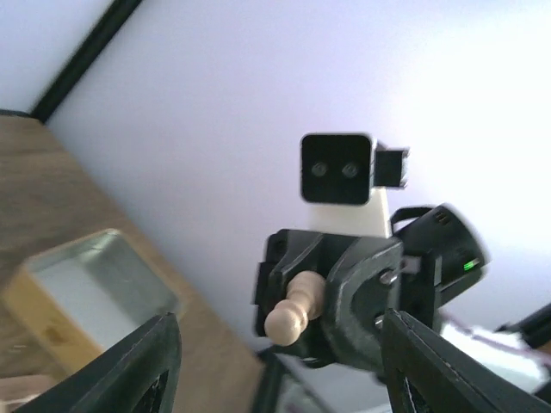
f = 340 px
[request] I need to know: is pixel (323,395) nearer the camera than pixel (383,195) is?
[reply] No.
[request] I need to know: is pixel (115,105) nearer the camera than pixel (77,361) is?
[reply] No.
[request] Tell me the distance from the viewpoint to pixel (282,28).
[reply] 65.4 cm.
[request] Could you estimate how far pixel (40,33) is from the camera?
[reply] 60.7 cm.
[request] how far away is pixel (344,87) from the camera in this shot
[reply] 65.5 cm.
